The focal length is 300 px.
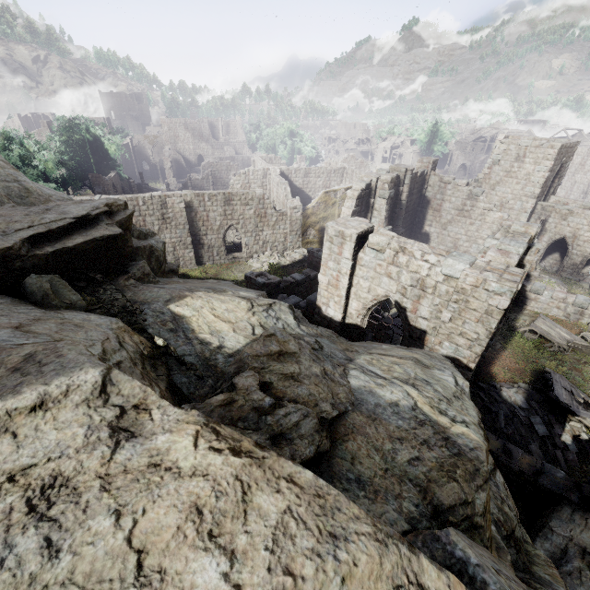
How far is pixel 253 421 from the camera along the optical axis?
3699 mm

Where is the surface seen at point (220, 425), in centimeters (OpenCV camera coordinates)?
(-54, 96, 217)

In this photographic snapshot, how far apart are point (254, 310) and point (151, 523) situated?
5461mm

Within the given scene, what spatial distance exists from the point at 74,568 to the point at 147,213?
85.7 feet

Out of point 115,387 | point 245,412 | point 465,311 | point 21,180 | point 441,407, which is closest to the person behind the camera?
point 115,387

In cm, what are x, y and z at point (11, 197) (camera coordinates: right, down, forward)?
(-806, -277, 839)

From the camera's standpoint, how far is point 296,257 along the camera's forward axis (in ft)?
93.4

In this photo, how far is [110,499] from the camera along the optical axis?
165 centimetres

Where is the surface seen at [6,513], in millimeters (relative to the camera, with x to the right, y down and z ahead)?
(-1515, 1152, 1552)

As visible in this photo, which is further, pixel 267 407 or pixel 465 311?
pixel 465 311

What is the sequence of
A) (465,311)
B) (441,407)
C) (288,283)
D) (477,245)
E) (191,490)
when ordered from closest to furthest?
(191,490), (441,407), (465,311), (288,283), (477,245)

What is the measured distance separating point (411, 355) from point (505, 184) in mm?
27882

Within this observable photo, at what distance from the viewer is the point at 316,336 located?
22.8 feet

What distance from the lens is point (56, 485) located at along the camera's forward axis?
171 cm

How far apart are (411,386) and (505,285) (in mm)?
4511

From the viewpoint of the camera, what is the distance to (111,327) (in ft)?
16.4

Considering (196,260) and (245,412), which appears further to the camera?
(196,260)

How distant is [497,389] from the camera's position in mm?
13492

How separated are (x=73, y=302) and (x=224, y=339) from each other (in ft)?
10.1

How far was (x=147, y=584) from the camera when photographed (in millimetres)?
1372

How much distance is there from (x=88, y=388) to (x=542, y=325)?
21.7 m

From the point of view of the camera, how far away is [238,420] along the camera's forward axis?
12.0 ft

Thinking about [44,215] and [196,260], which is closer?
[44,215]
